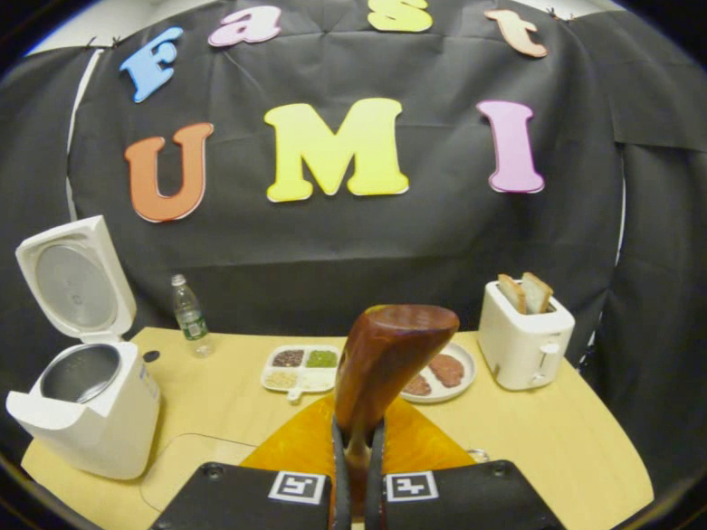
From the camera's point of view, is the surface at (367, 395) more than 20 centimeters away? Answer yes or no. no
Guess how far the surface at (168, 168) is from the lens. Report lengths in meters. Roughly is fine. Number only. 0.66
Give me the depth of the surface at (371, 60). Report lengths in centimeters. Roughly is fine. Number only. 63
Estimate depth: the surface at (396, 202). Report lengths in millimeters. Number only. 722
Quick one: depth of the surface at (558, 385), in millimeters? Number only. 429
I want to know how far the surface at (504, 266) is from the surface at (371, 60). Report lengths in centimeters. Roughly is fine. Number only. 77
